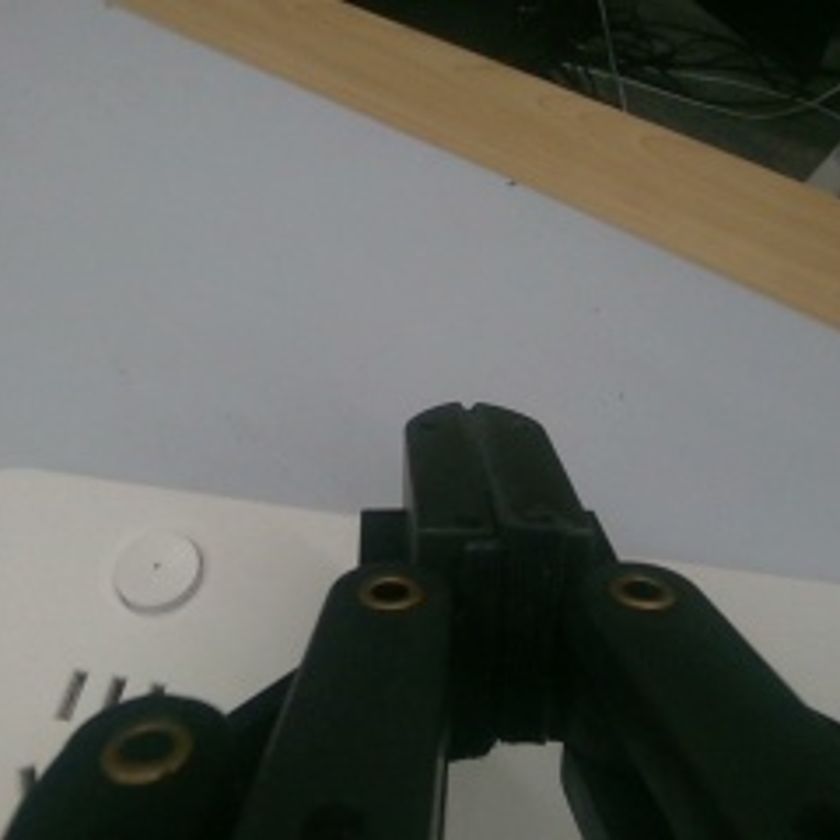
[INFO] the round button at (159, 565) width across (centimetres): 1.4
